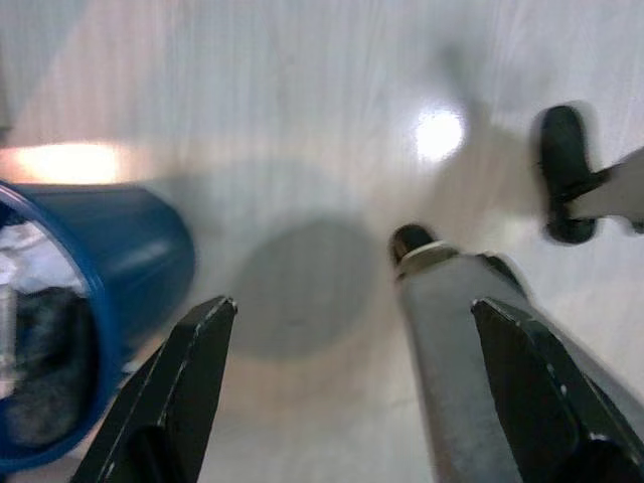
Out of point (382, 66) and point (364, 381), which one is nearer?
point (382, 66)

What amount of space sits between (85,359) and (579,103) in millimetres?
692

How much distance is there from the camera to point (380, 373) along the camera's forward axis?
668 mm

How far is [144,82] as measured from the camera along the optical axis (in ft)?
1.962

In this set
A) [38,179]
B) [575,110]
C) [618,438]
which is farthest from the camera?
[38,179]

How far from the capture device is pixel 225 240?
64.0cm

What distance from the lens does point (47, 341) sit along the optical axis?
439mm

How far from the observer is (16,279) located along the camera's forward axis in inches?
18.29

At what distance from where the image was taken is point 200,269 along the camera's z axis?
65.5 centimetres

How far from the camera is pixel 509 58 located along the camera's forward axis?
0.544m

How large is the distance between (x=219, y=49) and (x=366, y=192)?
293 millimetres

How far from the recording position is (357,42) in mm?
562

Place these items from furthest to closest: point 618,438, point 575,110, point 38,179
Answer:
point 38,179
point 575,110
point 618,438

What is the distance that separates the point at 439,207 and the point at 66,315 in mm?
491

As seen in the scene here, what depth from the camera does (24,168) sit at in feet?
2.107

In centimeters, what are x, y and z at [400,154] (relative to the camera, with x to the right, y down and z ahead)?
(10.6, -12.3, 58.6)

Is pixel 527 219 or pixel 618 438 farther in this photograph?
pixel 527 219

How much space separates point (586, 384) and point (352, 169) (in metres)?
0.541

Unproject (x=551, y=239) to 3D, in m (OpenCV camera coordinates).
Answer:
(0.323, -0.001, 0.585)

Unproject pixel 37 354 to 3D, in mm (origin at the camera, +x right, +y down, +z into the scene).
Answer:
(-310, 123, 436)

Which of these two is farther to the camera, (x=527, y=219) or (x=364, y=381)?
(x=364, y=381)

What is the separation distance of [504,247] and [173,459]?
1.932ft

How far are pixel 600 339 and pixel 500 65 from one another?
0.420 m
